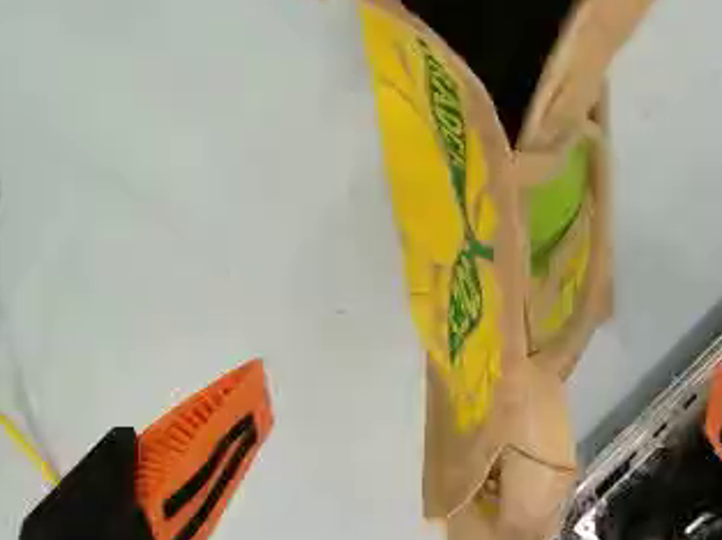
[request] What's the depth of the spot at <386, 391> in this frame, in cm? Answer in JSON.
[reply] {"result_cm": 71.9}
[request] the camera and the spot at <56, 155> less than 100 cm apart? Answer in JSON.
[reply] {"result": true}
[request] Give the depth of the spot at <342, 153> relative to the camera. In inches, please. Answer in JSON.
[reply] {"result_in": 24.0}
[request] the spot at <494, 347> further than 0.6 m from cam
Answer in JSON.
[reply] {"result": false}
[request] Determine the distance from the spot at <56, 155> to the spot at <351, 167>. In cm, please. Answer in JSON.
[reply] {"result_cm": 32.1}
